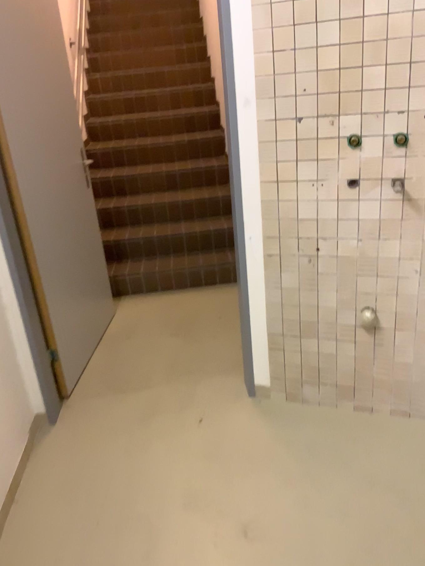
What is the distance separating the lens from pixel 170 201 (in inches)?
158

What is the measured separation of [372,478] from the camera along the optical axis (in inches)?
73.8

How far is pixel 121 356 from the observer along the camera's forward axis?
9.35ft

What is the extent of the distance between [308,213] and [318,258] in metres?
0.18

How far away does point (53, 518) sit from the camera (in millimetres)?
1820

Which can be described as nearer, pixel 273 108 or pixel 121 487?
pixel 273 108

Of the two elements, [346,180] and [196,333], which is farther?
[196,333]

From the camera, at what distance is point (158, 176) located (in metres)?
4.10

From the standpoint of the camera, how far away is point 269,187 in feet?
6.29

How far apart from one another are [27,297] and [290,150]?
1.22 m

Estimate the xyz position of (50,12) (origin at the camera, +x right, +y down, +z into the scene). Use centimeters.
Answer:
(-82, -138, 253)

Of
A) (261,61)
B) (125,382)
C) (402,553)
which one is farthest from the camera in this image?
(125,382)

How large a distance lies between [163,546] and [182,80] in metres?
4.19

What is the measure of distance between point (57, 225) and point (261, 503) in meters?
1.58

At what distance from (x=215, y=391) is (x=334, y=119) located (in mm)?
1376

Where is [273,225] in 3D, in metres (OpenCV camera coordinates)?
(0.24, -0.23, 1.97)

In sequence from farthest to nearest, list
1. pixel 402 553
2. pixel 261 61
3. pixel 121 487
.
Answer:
pixel 121 487 → pixel 261 61 → pixel 402 553

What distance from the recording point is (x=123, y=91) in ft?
15.2

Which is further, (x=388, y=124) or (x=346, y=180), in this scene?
(x=346, y=180)

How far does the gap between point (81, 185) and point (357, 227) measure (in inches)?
67.0

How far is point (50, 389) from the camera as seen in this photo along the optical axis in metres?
2.24

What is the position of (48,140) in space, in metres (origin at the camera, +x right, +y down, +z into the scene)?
(-0.79, -0.69, 2.41)

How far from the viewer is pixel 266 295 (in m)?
2.11
